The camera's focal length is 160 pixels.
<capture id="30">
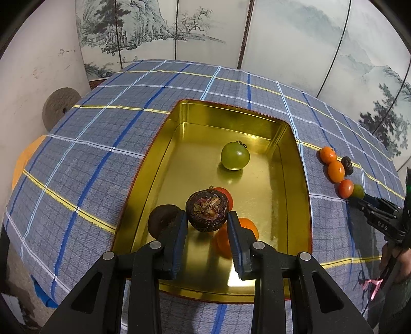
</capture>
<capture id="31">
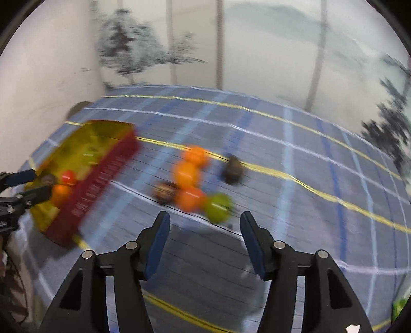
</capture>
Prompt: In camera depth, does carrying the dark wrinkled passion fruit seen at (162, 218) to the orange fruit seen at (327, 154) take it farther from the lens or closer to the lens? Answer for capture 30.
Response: farther

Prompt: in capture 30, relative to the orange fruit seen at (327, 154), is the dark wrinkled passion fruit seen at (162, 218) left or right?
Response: left

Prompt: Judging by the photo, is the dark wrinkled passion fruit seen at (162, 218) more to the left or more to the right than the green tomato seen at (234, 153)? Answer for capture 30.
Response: left

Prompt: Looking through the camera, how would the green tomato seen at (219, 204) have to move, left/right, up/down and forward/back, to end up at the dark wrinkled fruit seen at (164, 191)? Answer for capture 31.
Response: left: 2.5 inches; up: 0.4 inches; forward: 1.0 inches

